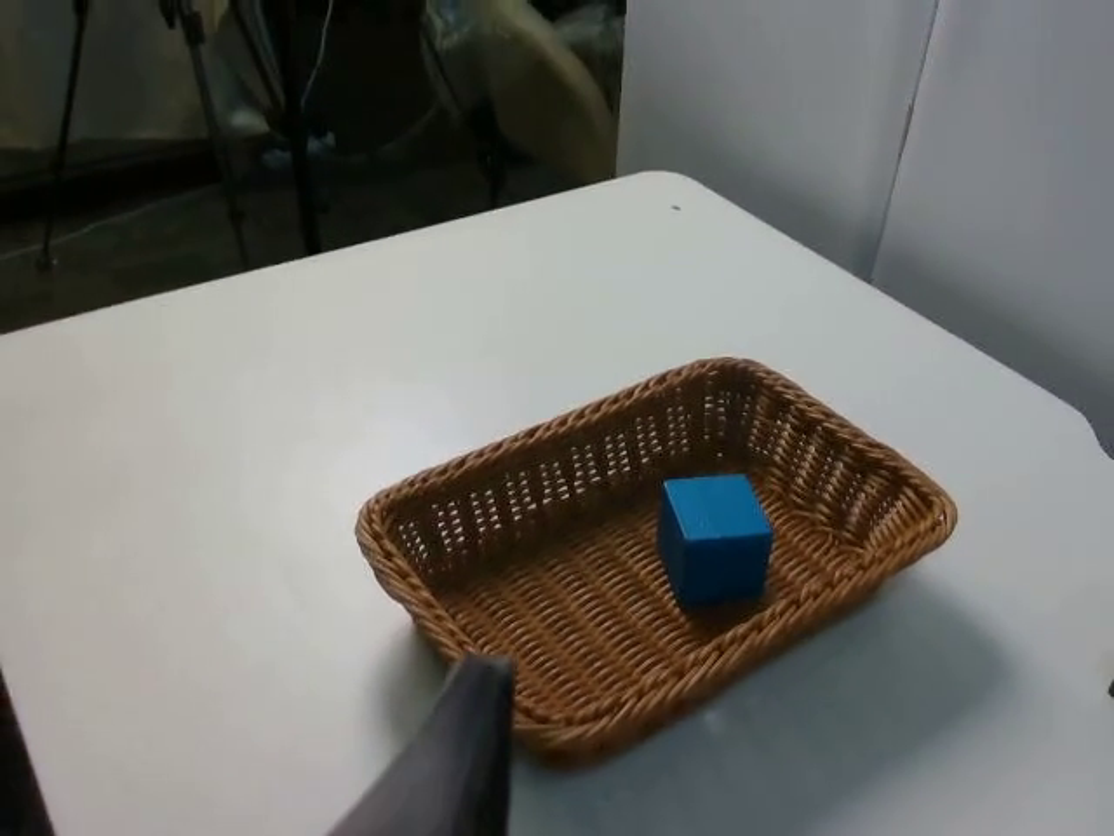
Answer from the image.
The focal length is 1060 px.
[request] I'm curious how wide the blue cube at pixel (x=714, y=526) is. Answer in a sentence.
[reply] The real width of the blue cube at pixel (x=714, y=526) is roughly 6.7 cm.
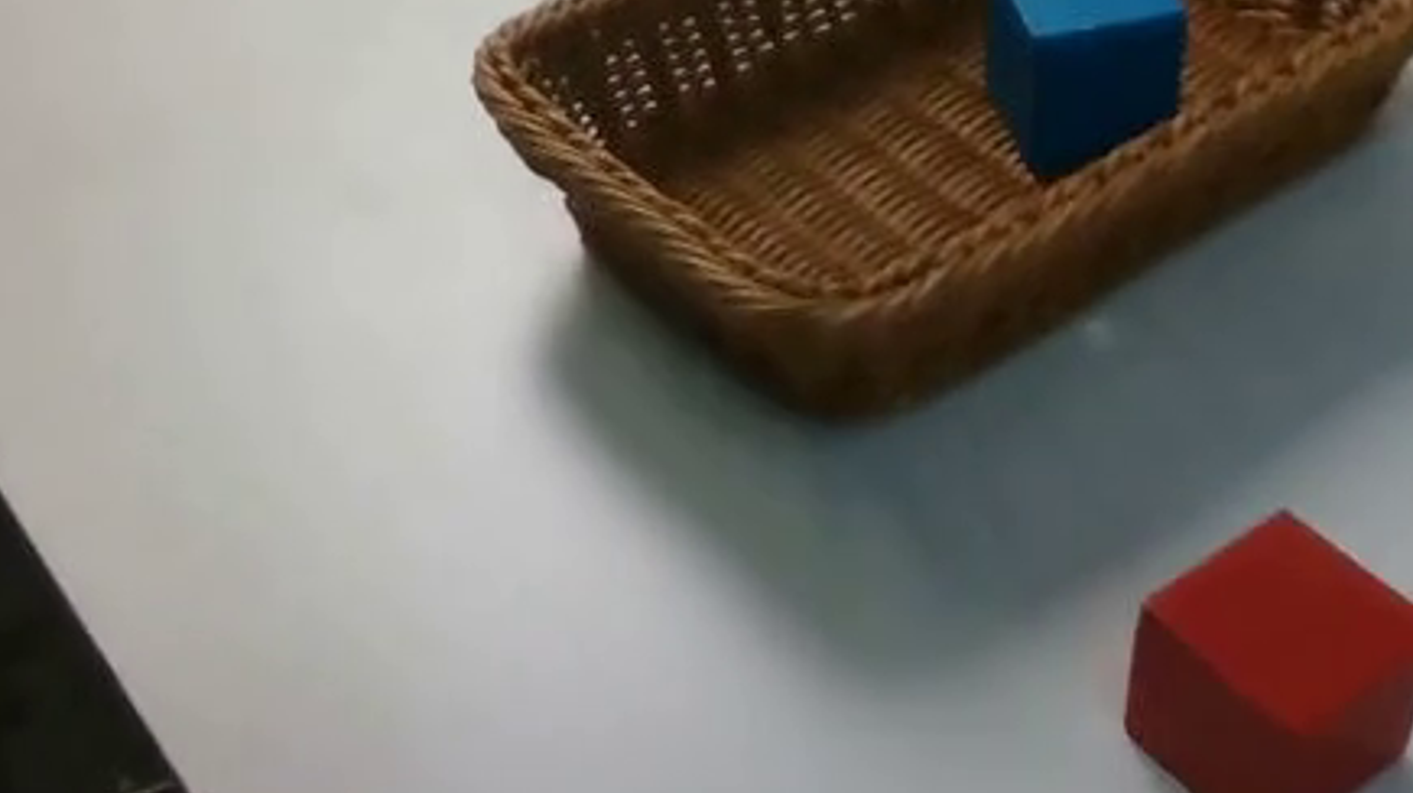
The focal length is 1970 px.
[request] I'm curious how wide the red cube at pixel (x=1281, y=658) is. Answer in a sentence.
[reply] The real width of the red cube at pixel (x=1281, y=658) is roughly 6.8 cm.
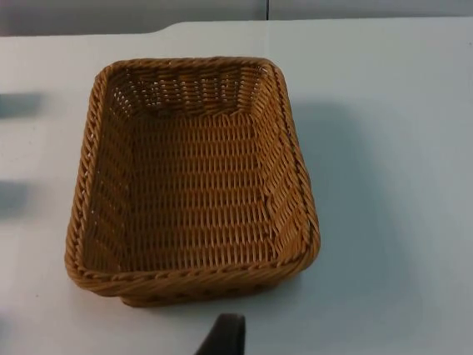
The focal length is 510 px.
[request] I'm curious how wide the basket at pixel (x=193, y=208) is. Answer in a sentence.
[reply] The real width of the basket at pixel (x=193, y=208) is roughly 19.7 cm.
